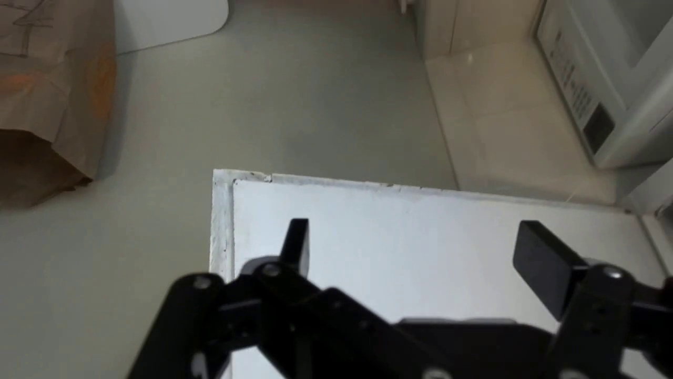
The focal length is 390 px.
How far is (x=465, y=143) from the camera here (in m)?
0.690

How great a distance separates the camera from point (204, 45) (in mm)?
892

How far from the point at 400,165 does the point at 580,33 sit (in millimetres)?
341

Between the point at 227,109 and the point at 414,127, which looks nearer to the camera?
the point at 414,127

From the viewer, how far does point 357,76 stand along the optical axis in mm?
790

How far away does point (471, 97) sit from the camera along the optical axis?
2.388 feet

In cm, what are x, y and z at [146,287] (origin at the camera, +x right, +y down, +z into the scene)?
(-32.8, 16.4, 66.0)

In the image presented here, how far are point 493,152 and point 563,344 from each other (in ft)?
2.118

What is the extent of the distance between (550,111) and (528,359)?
2.346 feet

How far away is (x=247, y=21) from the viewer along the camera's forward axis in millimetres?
905

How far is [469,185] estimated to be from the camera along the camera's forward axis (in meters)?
0.656

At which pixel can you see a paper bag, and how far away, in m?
(57,89), 0.591 m

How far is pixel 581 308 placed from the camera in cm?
9.2

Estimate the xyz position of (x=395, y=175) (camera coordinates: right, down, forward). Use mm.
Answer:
(101, -28, 684)

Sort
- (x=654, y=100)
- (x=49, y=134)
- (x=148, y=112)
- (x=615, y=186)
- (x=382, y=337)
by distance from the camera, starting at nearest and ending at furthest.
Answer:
1. (x=382, y=337)
2. (x=654, y=100)
3. (x=49, y=134)
4. (x=615, y=186)
5. (x=148, y=112)

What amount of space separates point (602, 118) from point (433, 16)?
327 mm

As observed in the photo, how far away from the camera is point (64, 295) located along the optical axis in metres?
0.674

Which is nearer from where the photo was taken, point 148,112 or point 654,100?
point 654,100
